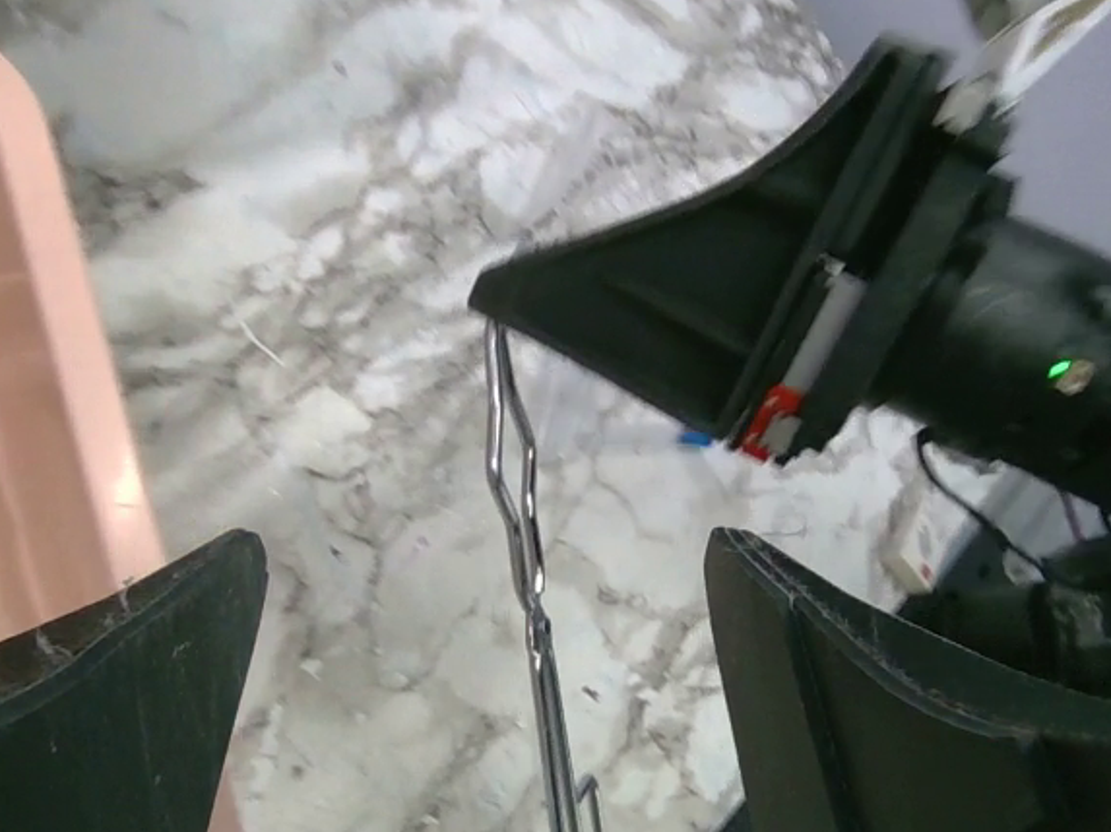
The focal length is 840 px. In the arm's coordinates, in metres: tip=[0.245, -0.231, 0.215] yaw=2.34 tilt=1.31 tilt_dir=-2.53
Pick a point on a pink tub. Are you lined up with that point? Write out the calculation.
Pink tub: at (78, 297)
Where the gripper would land if lowered vertically: (226, 674)
Error right in the image ≈ -0.072 m
Error up in the image ≈ 0.059 m
Image right, in the arm's axes = (cos(yaw), sin(yaw)) = (cos(2.34), sin(2.34)) = (-0.696, 0.718)
Image up, in the arm's axes = (-sin(yaw), cos(yaw)) = (-0.718, -0.696)
Move = error right · image right + error up · image up = -0.072 · (-0.696, 0.718) + 0.059 · (-0.718, -0.696) = (0.008, -0.093) m
Target = tip + move = (0.245, -0.231) + (0.008, -0.093) = (0.253, -0.324) m
Distance to move = √(0.008² + (-0.093)²) = 0.093 m
Lined up (within 0.02 m)? 0.093 ≥ 0.02, so no
